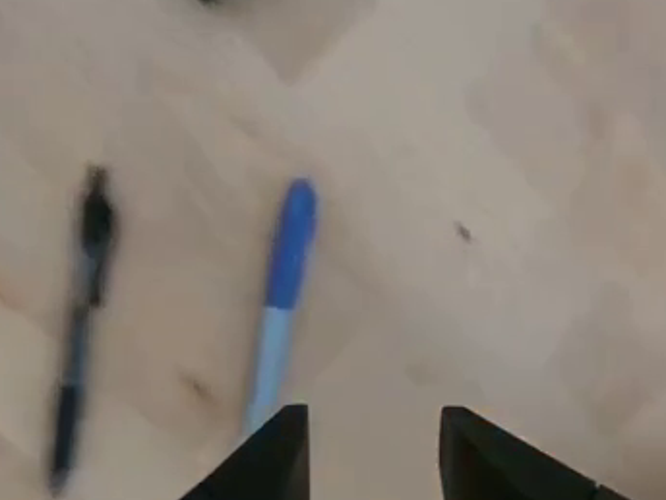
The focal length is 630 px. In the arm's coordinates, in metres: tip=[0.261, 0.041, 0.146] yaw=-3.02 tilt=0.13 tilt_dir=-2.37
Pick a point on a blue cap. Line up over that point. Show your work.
Blue cap: pixel (275, 297)
Where the gripper would land: (298, 266)
Error right in the picture: about -0.010 m
Error up in the picture: about -0.013 m
Picture right, in the arm's axes = (cos(yaw), sin(yaw)) = (cos(-3.02), sin(-3.02)) = (-0.993, -0.121)
Picture up, in the arm's axes = (-sin(yaw), cos(yaw)) = (0.121, -0.993)
Move = error right * picture right + error up * picture up = -0.010 * (-0.993, -0.121) + (-0.013) * (0.121, -0.993) = (0.008, 0.014) m
Goal = tip + move = (0.261, 0.041) + (0.008, 0.014) = (0.269, 0.055) m
Length of the move = sqrt(0.008^2 + 0.014^2) = 0.016 m
Already lined up (within 0.02 m)? 0.016 < 0.02, so yes
